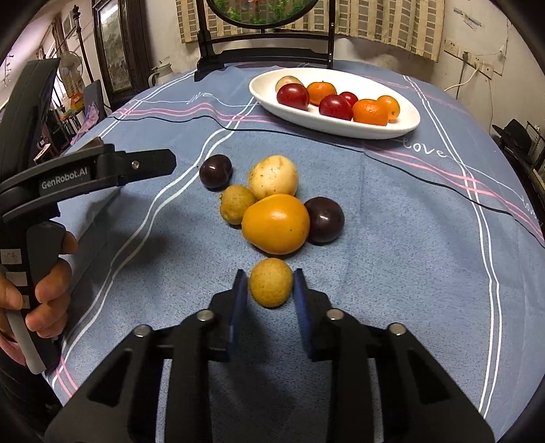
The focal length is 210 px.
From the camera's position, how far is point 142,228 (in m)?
0.154

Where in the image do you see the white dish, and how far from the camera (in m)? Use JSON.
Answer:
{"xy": [405, 128], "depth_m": 0.180}

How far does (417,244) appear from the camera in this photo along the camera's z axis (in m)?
0.132

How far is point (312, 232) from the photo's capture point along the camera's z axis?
13.3cm

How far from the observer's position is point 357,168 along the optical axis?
0.178 metres

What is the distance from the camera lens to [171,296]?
121 millimetres

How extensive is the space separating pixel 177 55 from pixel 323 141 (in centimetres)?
153.6

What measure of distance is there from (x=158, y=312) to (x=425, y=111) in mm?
478

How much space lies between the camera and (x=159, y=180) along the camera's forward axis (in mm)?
188

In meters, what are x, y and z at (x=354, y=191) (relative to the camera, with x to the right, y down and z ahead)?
(0.071, -0.026, 0.165)

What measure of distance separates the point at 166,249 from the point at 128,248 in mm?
39

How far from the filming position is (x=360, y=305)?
0.113 meters

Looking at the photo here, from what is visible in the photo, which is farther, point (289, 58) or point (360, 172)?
point (289, 58)

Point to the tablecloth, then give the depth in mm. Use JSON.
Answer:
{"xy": [392, 273], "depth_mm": 123}

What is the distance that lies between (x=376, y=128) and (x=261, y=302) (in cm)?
19.0

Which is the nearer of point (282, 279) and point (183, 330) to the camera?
point (183, 330)

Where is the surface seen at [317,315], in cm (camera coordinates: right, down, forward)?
(1.9, 3.8, 7.9)

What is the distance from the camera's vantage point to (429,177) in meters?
0.170

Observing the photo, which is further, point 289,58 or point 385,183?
point 289,58
